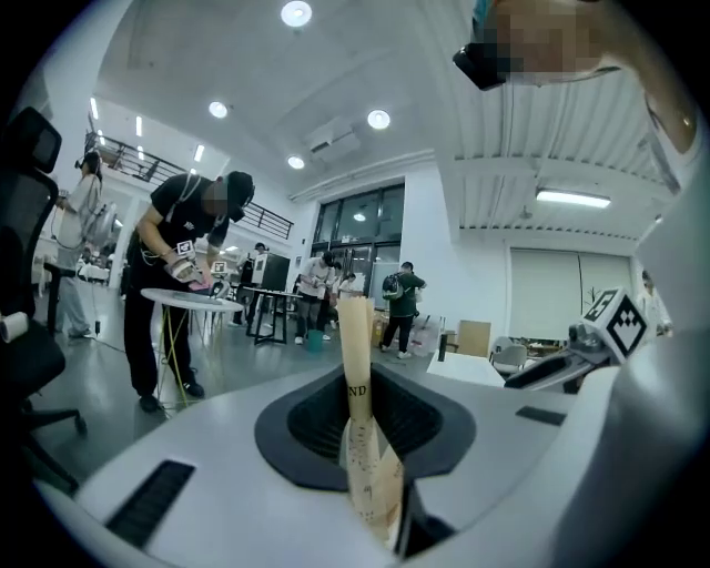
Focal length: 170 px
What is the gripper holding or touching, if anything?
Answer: It appears to be holding a narrow beige item with dark printing on it.
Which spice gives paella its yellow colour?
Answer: Saffron
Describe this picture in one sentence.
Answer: A wide-angle view from a gripper shows a large bright indoor room with white walls, where several people are standing and a person in black bends over a small round table.
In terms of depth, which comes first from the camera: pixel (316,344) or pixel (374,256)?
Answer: Pixel (316,344)
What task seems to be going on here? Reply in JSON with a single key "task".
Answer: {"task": "handling a narrow beige printed item with a gripper"}
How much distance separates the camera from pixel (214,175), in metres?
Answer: About 4.08 m
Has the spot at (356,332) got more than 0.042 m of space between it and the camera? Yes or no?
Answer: Yes
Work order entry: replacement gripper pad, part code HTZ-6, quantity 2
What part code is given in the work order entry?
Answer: The part code is HTZ-6.
